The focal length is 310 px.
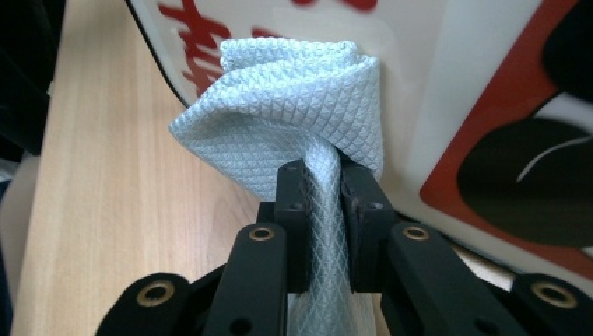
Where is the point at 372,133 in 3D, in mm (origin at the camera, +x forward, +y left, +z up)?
(83, -21, 9)

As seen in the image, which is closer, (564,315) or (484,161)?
(564,315)

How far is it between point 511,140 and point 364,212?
0.126ft

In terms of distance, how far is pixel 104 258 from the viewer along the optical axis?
160mm

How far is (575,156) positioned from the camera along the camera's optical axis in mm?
65

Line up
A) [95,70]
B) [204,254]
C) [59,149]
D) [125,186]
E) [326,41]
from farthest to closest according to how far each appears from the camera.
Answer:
[95,70], [59,149], [125,186], [204,254], [326,41]

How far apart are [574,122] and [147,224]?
172 mm

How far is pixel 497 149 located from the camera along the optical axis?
0.246 ft

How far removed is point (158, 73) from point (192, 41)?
0.336 ft

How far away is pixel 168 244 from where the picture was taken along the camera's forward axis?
15.2 centimetres

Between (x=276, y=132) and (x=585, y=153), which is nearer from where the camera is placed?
(x=585, y=153)

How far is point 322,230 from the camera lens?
0.082m

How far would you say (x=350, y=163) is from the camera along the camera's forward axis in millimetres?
97

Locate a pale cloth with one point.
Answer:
(287, 98)

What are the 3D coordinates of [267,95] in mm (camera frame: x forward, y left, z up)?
(83, 8, 20)

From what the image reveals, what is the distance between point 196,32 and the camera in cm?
11.9

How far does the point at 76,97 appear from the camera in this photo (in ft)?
0.749
